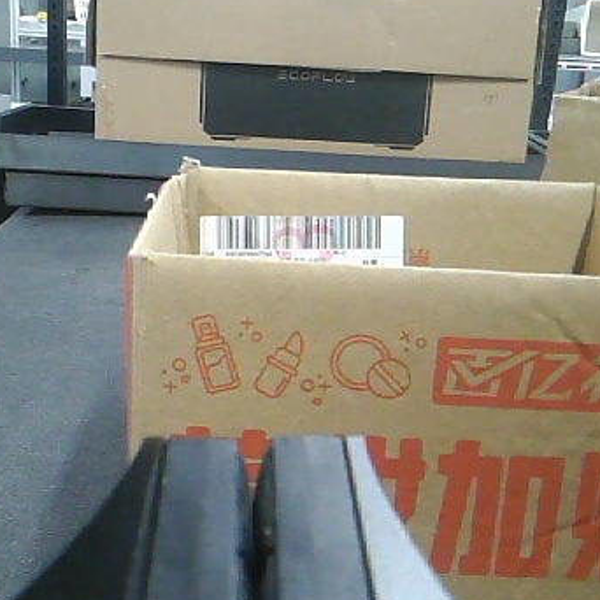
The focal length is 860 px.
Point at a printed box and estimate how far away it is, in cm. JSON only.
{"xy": [453, 390], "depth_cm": 27.0}
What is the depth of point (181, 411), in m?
0.28
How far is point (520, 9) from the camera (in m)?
0.89
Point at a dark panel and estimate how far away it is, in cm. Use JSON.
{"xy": [314, 102], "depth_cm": 91.3}
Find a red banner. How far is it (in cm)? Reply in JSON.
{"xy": [583, 379], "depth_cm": 26.8}
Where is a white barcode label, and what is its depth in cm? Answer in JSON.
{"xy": [302, 237], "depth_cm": 41.8}
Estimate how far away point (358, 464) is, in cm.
9.5
